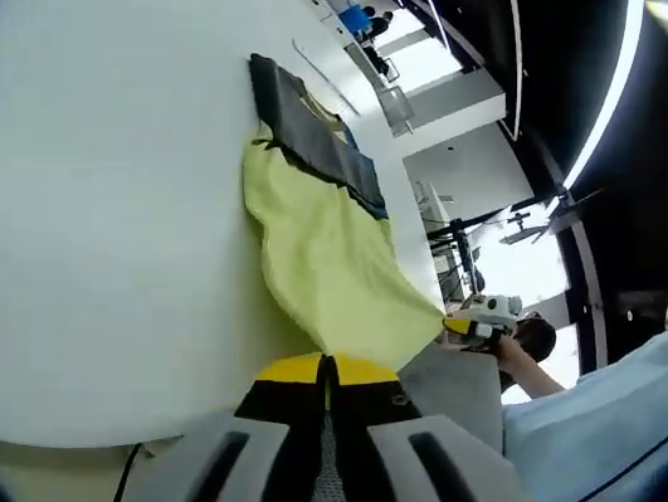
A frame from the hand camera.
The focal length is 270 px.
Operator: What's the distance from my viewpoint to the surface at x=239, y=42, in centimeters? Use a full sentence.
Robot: Along the camera's viewing axis, the surface at x=239, y=42 is 26.5 cm out.
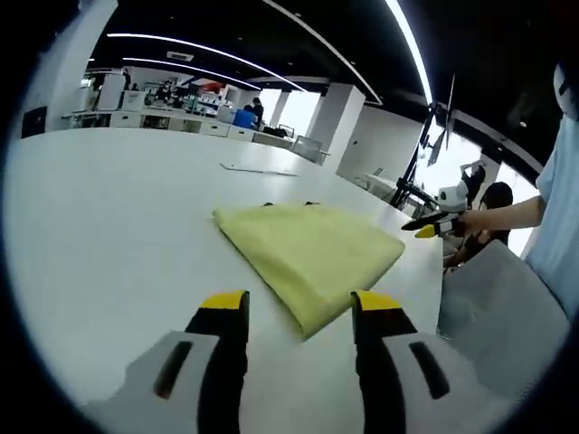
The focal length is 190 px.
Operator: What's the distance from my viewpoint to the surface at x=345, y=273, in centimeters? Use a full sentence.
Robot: Along the camera's viewing axis, the surface at x=345, y=273 is 24.6 cm out.
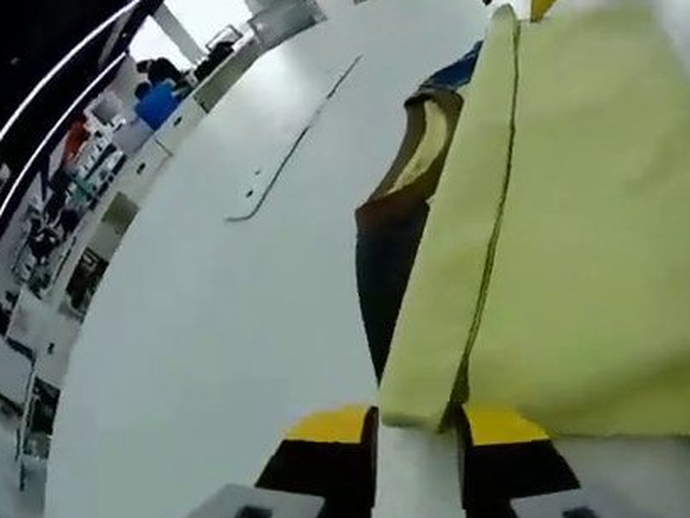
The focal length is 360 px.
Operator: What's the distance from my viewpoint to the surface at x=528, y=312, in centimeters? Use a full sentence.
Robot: Along the camera's viewing axis, the surface at x=528, y=312 is 12.3 cm out.
